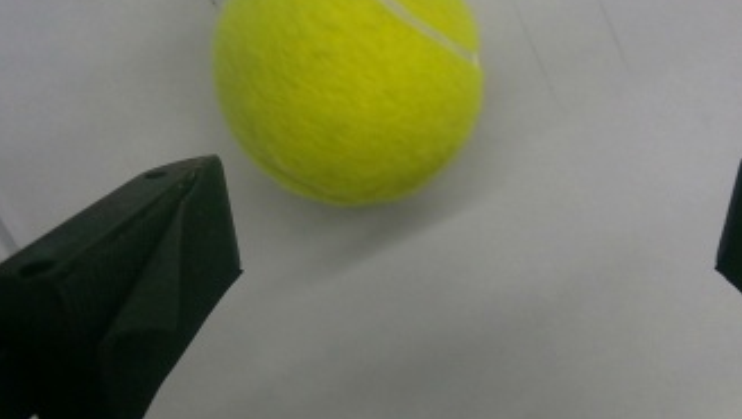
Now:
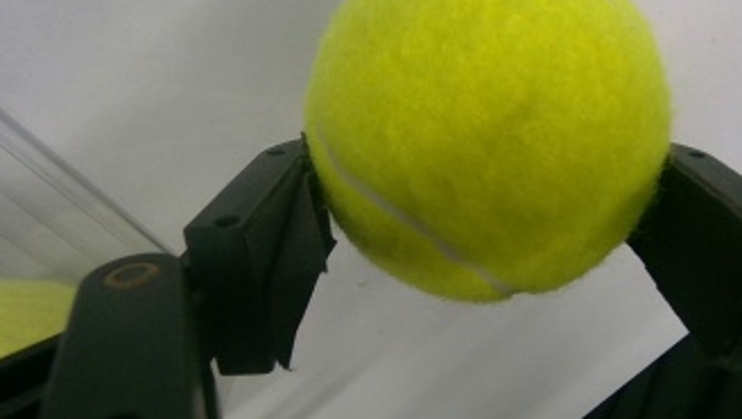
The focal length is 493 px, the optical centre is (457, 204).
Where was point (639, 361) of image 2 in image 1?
out of view
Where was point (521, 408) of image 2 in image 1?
out of view
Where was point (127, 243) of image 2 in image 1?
out of view
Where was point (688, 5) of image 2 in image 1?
out of view
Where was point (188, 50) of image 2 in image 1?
out of view
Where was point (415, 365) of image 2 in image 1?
out of view
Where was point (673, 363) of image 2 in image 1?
out of view
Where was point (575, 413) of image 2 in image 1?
out of view
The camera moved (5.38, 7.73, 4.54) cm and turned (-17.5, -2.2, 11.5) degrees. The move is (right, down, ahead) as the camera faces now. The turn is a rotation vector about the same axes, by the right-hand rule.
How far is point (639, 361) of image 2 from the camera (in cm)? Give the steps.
In image 1: out of view, so can't triangulate
Depth ≈ 21.0 cm
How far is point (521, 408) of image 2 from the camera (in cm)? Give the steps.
In image 1: out of view, so can't triangulate
Depth ≈ 20.3 cm
